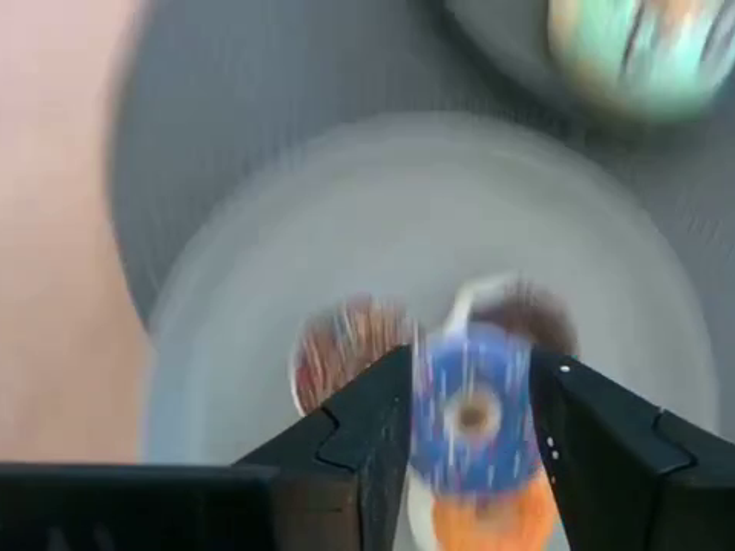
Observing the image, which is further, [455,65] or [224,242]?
[455,65]

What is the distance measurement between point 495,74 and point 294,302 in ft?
0.404

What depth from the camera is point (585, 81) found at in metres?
0.187

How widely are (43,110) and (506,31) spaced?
0.569ft

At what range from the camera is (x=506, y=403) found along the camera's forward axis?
0.137m

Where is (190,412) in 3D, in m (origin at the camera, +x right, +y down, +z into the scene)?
(-0.055, 0.043, 0.160)

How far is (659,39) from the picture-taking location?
17.5cm

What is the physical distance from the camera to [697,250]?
0.201 m

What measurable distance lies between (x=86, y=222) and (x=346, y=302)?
92 mm

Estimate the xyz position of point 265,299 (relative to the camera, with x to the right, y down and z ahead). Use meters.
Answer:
(-0.034, 0.008, 0.169)

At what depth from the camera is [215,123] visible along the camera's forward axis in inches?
7.20

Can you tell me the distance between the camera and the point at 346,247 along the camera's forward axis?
178mm

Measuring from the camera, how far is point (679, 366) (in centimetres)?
17.8

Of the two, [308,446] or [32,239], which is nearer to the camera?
[308,446]

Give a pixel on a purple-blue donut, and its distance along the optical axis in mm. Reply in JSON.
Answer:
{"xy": [470, 412], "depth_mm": 137}

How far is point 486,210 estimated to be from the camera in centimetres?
18.6

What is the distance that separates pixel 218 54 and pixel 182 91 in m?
0.019
